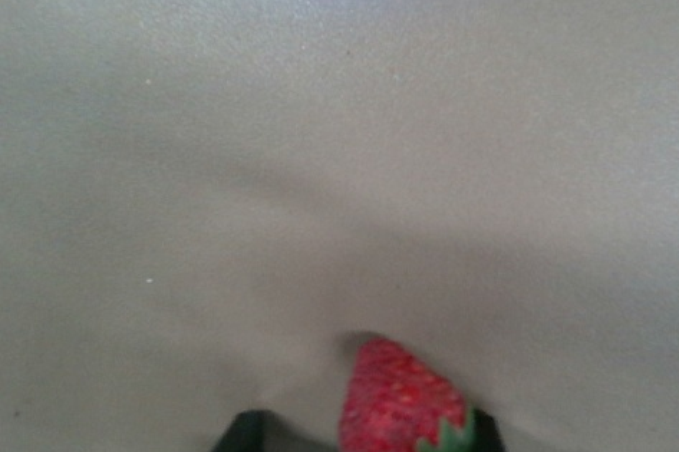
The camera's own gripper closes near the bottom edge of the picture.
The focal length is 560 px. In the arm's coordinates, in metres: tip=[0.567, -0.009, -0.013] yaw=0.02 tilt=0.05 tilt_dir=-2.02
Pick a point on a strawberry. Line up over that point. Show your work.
Strawberry: at (406, 428)
Where the gripper would land: (369, 442)
Error right in the image: about 0.012 m
Error up in the image: about 0.024 m
Image right, in the arm's axes = (cos(yaw), sin(yaw)) = (cos(0.02), sin(0.02)) = (1.000, 0.020)
Image up, in the arm's axes = (-sin(yaw), cos(yaw)) = (-0.020, 1.000)
Move = error right * image right + error up * image up = 0.012 * (1.000, 0.020) + 0.024 * (-0.020, 1.000) = (0.012, 0.024) m
Target = tip + move = (0.567, -0.009) + (0.012, 0.024) = (0.579, 0.015) m
Length of the move = sqrt(0.012^2 + 0.024^2) = 0.027 m
Already lined up (within 0.02 m)? 0.027 >= 0.02, so no
